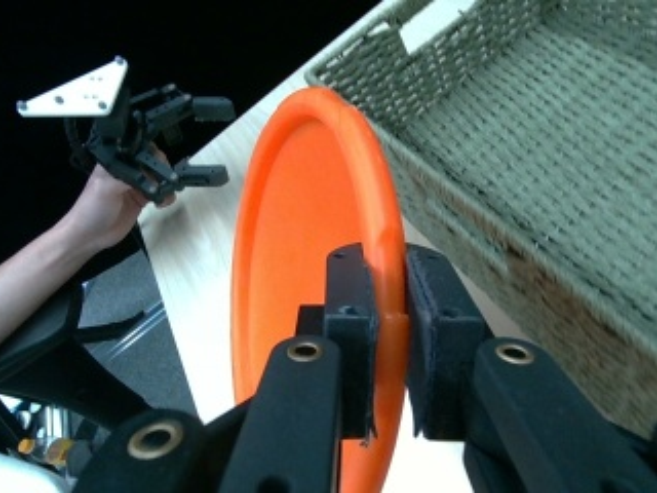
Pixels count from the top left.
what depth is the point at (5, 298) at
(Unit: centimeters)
about 46.6 cm

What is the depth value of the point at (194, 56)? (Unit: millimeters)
about 1061 mm

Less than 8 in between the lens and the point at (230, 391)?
no

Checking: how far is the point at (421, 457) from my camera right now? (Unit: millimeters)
about 285 mm

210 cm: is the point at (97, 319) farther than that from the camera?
no

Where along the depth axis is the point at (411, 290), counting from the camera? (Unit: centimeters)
about 8.8 cm

